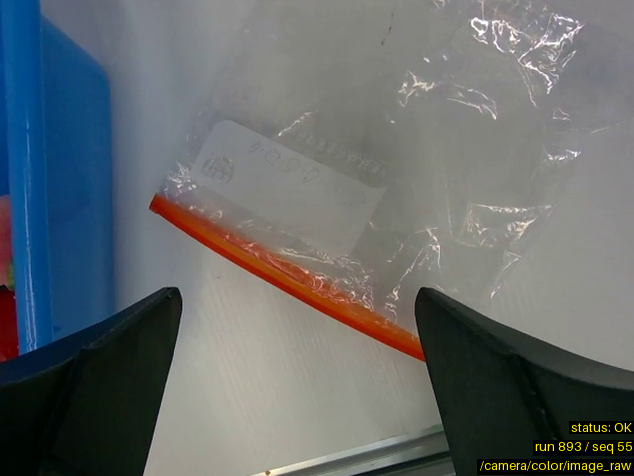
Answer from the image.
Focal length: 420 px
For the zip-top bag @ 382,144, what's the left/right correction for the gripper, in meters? right: 0.062
